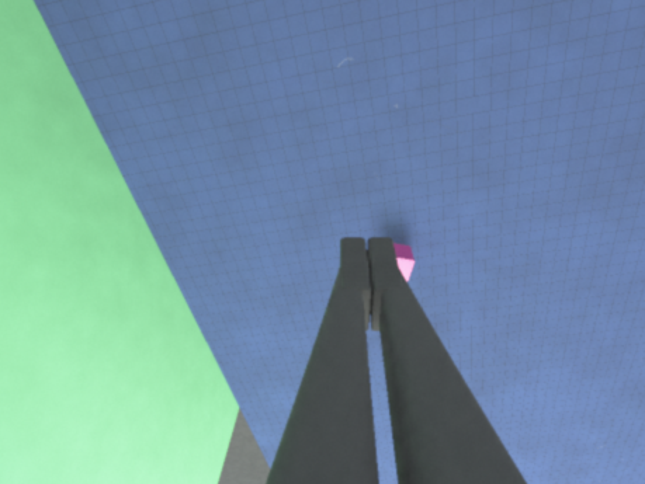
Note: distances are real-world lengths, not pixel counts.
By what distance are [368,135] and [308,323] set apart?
22.3 centimetres

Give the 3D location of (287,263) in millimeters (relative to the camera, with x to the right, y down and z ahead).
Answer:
(-36, 22, 372)

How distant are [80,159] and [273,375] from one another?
0.516 meters

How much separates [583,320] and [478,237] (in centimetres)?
17.1

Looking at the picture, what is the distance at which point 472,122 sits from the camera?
0.289m

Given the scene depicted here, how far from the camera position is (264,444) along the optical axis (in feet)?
1.792

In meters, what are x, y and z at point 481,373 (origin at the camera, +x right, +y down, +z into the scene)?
(0.197, 0.164, 0.441)

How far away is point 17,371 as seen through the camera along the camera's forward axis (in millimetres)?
494

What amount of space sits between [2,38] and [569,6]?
28.11 inches

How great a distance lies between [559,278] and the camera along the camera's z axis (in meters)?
0.362

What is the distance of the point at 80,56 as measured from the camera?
11.16 inches

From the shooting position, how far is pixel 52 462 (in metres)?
0.524

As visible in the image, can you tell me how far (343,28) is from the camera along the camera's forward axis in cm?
26.1

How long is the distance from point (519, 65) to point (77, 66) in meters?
0.342

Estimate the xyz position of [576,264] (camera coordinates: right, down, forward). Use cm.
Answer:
(25.5, 2.3, 35.2)

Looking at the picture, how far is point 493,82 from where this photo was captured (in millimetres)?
272

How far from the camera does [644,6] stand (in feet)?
0.791

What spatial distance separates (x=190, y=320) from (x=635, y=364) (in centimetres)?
87.0
